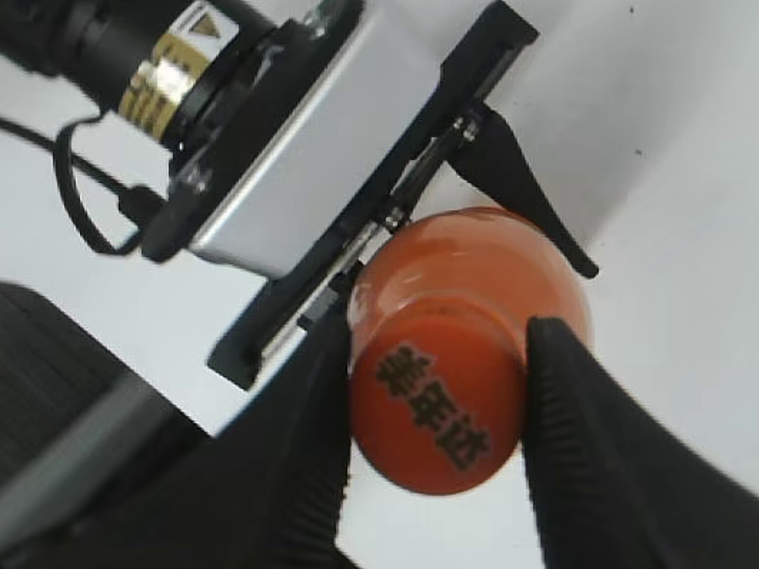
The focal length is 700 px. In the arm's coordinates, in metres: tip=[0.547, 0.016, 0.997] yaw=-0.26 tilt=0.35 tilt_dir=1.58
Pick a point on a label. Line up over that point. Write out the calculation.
Label: at (202, 30)
Spot straight below the gripper: (441, 373)
Gap right in the image ≈ -0.080 m
Gap up in the image ≈ 0.077 m
Image right, in the arm's axes = (cos(yaw), sin(yaw)) = (cos(-0.26), sin(-0.26)) = (0.966, -0.257)
Image up, in the arm's axes = (-sin(yaw), cos(yaw)) = (0.257, 0.966)
Move = gap right × image right + gap up × image up = -0.080 × (0.966, -0.257) + 0.077 × (0.257, 0.966) = (-0.057, 0.095) m
Target = tip + move = (0.547, 0.016) + (-0.057, 0.095) = (0.490, 0.111) m
Distance to move = √((-0.057)² + 0.095²) = 0.111 m
Already lined up (within 0.02 m)? 0.111 ≥ 0.02, so no
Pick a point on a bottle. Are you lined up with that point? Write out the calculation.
Bottle: at (413, 343)
Spot straight below the gripper: (441, 373)
Gap right in the image ≈ -0.003 m
Gap up in the image ≈ 0.008 m
Image right, in the arm's axes = (cos(yaw), sin(yaw)) = (cos(-0.26), sin(-0.26)) = (0.966, -0.257)
Image up, in the arm's axes = (-sin(yaw), cos(yaw)) = (0.257, 0.966)
Move = gap right × image right + gap up × image up = -0.003 × (0.966, -0.257) + 0.008 × (0.257, 0.966) = (-0.001, 0.008) m
Target = tip + move = (0.547, 0.016) + (-0.001, 0.008) = (0.546, 0.024) m
Distance to move = √((-0.001)² + 0.008²) = 0.008 m
Lined up (within 0.02 m)? 0.008 < 0.02, so yes
